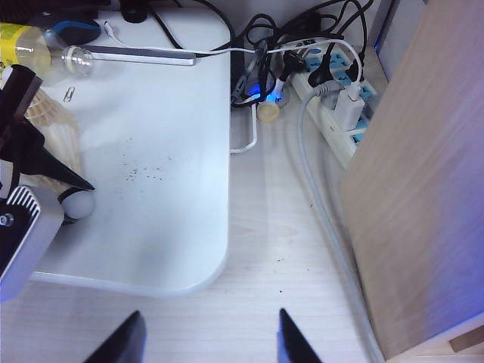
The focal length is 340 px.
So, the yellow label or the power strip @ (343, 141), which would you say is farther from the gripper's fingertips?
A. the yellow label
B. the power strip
A

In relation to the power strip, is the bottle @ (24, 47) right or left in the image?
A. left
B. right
A

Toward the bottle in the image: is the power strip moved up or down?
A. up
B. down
A

